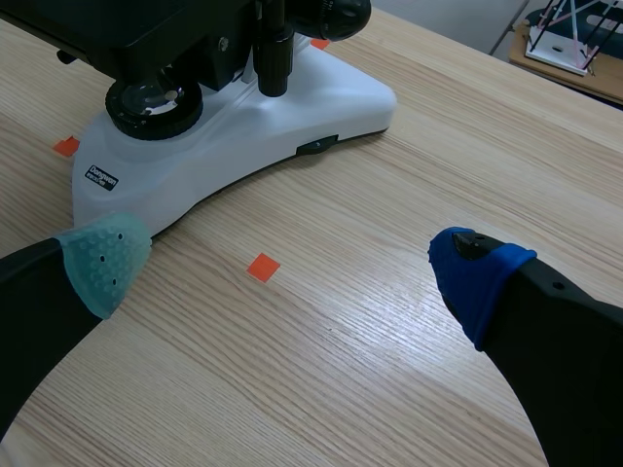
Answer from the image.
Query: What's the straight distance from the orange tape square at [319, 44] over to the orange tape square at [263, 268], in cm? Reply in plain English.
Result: 29 centimeters or so.
